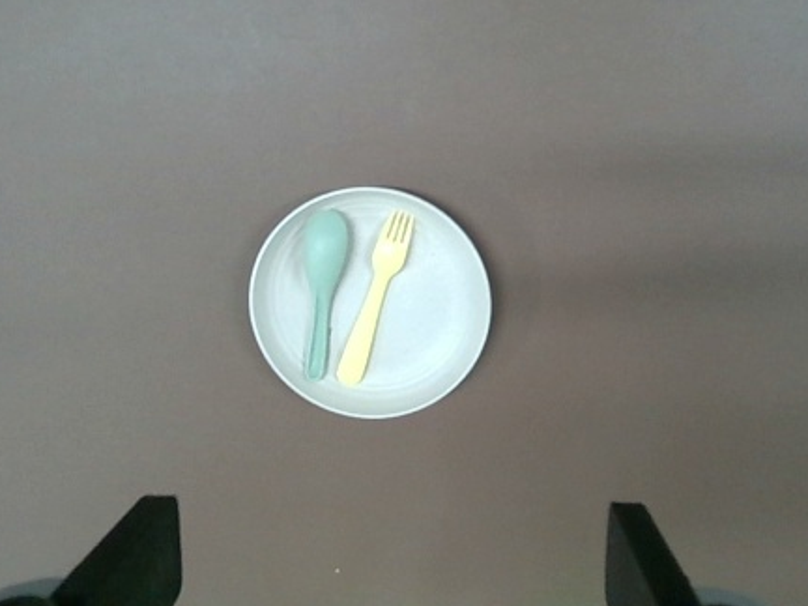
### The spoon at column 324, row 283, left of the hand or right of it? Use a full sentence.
With the gripper as reference, the spoon at column 324, row 283 sits to the left.

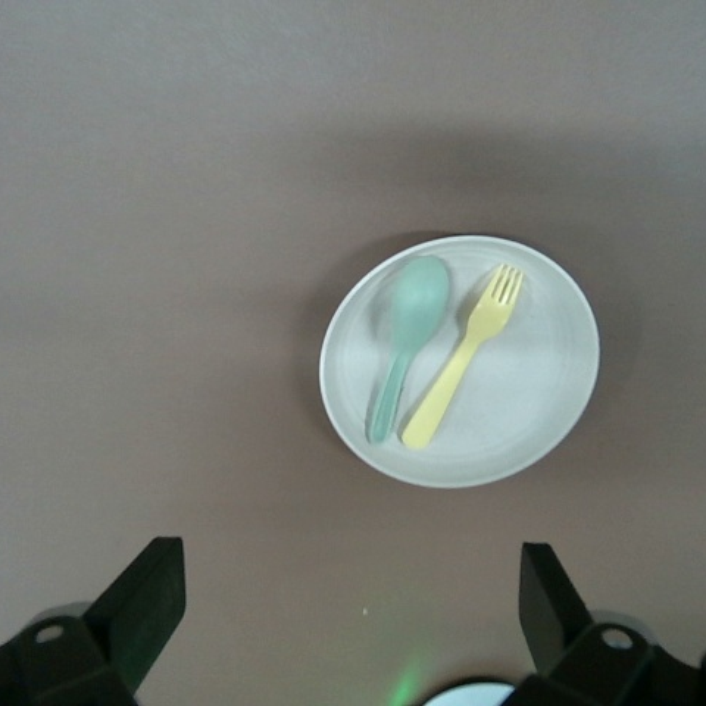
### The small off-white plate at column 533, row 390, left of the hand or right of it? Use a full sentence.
With the gripper as reference, the small off-white plate at column 533, row 390 sits to the right.

